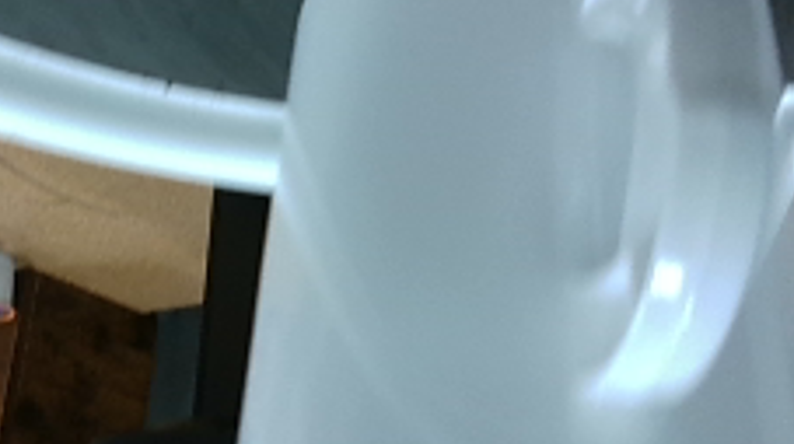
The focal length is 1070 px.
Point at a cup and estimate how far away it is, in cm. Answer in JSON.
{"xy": [540, 347], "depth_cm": 10.2}
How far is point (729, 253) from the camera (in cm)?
8.3
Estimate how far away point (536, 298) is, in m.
0.10
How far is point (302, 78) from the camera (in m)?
0.14
